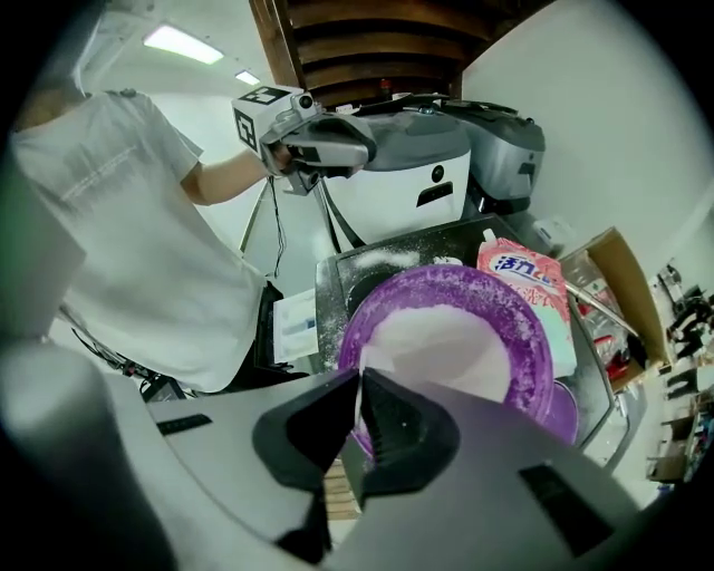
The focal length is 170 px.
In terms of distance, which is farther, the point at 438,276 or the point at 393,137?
the point at 393,137

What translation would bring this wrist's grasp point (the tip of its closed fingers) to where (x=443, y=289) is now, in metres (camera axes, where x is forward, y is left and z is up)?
(0.053, -0.089, 0.050)

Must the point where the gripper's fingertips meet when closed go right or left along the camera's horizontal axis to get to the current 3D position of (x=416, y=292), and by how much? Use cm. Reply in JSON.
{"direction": "right", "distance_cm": 6.2}

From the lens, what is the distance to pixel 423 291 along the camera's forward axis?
0.534 ft

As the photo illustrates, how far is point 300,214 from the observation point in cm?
207.1

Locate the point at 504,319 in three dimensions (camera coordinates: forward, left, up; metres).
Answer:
(0.131, -0.137, -0.032)

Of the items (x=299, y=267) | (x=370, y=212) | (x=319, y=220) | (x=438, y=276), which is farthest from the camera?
(x=319, y=220)

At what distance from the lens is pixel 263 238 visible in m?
1.915

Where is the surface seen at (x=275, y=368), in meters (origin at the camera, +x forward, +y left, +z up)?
(0.330, 0.193, -0.185)

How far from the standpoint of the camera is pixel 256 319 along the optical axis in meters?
0.349

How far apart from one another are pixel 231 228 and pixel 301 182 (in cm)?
222.5

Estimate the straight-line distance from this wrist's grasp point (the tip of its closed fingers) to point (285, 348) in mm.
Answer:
306

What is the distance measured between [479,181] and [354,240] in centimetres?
73.2

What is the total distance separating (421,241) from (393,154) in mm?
233

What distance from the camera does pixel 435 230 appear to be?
0.391 metres

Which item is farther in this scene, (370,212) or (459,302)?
(370,212)

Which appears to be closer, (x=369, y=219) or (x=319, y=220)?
(x=369, y=219)

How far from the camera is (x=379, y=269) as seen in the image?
14.04 inches

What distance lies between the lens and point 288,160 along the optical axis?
0.179 meters

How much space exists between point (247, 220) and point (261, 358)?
8.224 feet

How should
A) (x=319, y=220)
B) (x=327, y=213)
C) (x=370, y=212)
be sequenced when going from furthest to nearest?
1. (x=319, y=220)
2. (x=327, y=213)
3. (x=370, y=212)

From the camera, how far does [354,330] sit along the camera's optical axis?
13.6 cm

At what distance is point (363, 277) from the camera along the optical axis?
35.3cm

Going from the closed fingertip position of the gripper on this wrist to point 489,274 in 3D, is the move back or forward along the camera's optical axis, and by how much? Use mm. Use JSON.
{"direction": "forward", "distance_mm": 22}

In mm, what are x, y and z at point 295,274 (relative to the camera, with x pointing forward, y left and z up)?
(1527, 629, 104)

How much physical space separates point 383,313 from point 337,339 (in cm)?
16.2

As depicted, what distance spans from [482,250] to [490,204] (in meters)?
0.708
